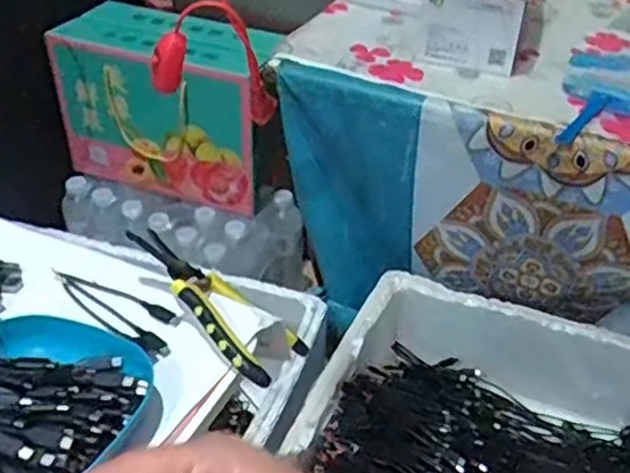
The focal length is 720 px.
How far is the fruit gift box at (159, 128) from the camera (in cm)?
113.0
